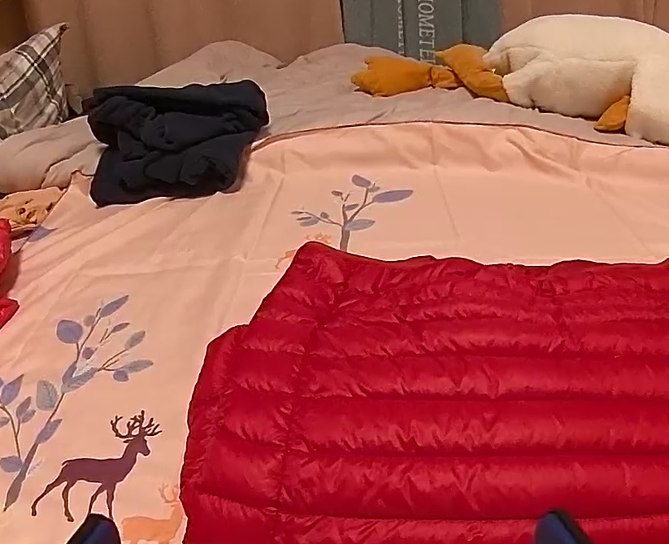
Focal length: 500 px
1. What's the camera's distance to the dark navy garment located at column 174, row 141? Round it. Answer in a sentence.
In camera coordinates, the dark navy garment located at column 174, row 141 has a depth of 74 cm.
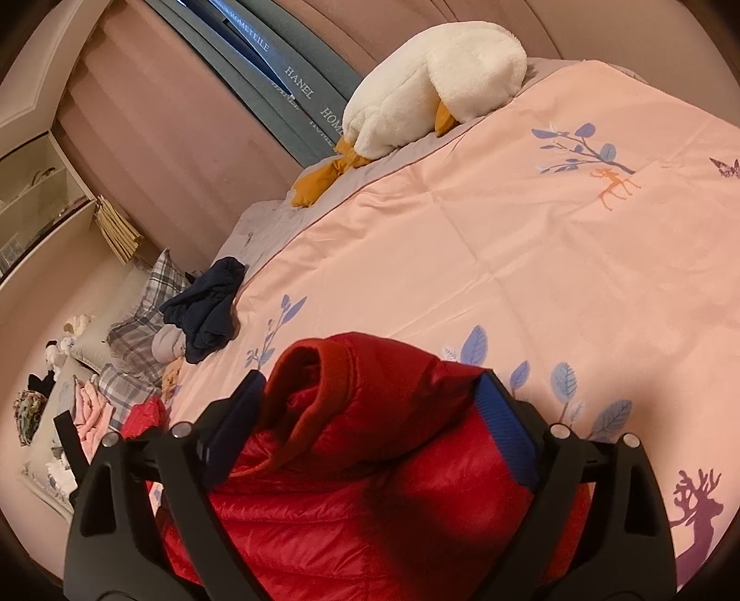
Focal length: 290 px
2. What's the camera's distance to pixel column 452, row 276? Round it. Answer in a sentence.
In camera coordinates, pixel column 452, row 276 has a depth of 29 cm.
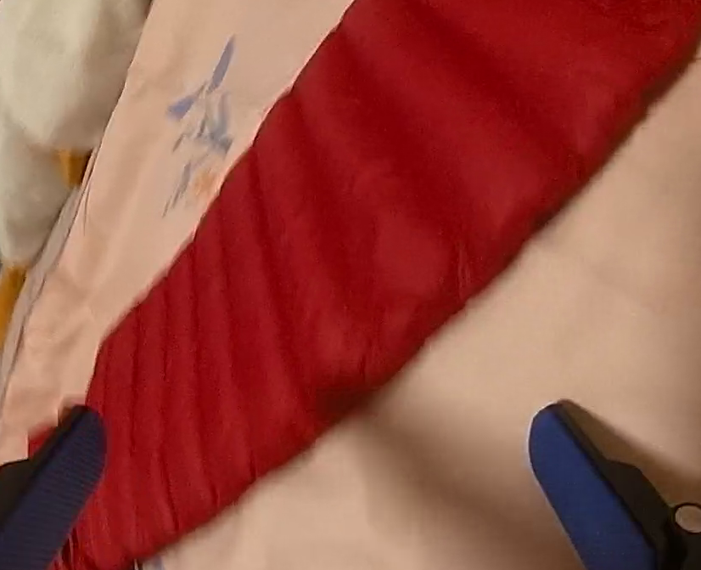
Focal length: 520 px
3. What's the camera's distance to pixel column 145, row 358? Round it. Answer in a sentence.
In camera coordinates, pixel column 145, row 358 has a depth of 25 cm.
